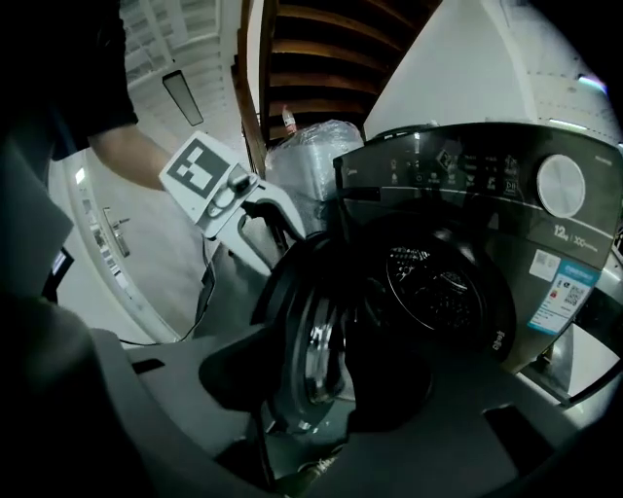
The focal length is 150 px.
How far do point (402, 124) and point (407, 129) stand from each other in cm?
56.5

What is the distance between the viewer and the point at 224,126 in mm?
2370

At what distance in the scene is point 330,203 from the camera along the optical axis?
0.785 meters

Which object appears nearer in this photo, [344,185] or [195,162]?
[195,162]

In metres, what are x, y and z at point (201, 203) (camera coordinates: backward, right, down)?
(-0.131, -0.121, -0.049)

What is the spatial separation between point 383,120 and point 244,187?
1.994 metres

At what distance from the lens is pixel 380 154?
0.826 ft

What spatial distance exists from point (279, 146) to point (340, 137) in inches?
13.18

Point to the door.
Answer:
(307, 330)

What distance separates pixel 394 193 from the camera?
258 mm

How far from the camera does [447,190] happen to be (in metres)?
0.164

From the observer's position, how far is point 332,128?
644 millimetres

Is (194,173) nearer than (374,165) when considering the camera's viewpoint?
Yes

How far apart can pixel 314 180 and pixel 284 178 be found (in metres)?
0.219

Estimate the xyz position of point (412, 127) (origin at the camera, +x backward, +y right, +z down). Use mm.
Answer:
(-770, 713, -893)

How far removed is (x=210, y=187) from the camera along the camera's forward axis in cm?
13.4

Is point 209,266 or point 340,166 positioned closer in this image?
point 340,166

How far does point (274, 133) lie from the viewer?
1242 millimetres
